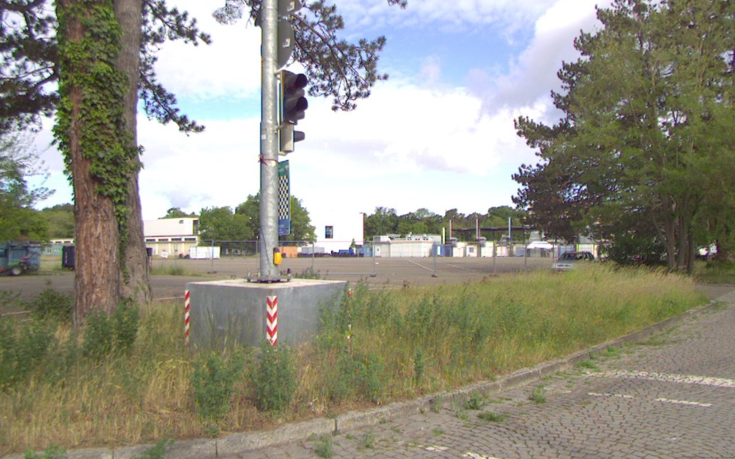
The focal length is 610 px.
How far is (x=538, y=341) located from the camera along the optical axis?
340 inches

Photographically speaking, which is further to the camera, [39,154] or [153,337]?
[39,154]

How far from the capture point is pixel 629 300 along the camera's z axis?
13040 mm

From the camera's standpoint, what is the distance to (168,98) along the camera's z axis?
601 inches

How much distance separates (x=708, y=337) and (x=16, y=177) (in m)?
28.1

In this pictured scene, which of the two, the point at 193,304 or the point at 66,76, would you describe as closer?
the point at 193,304

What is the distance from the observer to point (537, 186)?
42905mm

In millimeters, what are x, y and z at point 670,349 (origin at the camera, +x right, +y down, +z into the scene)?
(4570, 1757, 9479)

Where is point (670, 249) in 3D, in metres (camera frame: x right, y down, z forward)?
(16.07, 1.07, 33.43)

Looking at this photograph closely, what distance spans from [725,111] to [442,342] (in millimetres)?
28220

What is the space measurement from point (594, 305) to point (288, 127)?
306 inches

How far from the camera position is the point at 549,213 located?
41540 mm

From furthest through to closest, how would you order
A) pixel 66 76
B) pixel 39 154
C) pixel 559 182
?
pixel 559 182 → pixel 39 154 → pixel 66 76

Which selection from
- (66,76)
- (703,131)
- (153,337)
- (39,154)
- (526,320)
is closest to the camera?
(153,337)

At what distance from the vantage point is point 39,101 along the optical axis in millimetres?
14141

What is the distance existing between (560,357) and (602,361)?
0.73 metres

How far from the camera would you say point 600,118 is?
104 feet

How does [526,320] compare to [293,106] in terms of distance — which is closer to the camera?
[293,106]

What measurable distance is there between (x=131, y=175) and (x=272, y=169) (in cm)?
418

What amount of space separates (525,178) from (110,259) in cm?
3700

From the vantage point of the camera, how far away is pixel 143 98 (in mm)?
15318

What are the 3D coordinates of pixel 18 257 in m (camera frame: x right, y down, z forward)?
(-17.39, 1.36, 29.13)

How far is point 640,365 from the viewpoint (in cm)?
826
